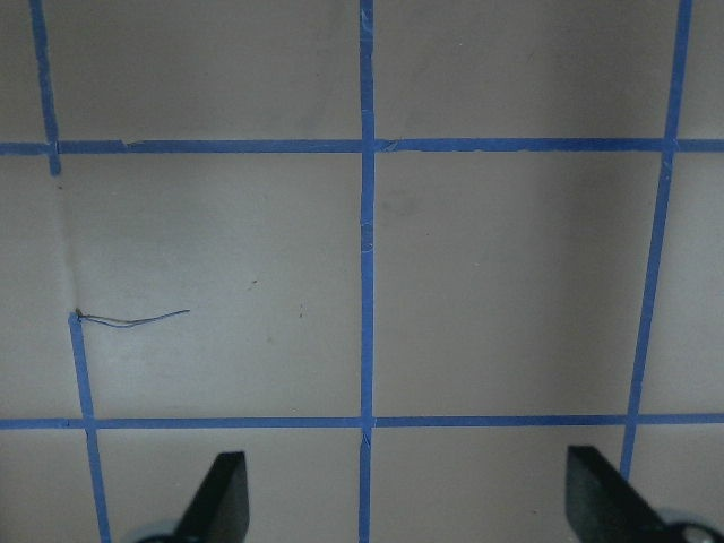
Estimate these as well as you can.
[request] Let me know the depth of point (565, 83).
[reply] 40.4 centimetres or so.
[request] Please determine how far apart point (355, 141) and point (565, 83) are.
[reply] Estimated: 16.7 centimetres.
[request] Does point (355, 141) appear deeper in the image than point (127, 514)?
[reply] No
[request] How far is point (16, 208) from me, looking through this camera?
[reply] Roughly 42.1 centimetres from the viewpoint.
